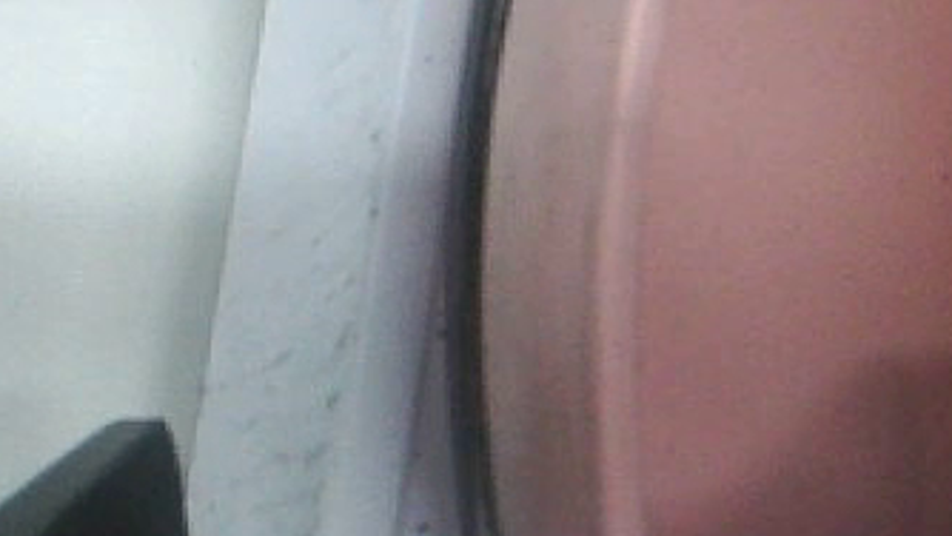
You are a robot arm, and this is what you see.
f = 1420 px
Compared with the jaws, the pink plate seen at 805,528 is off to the right.
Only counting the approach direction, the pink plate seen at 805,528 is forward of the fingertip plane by 2.6 centimetres.
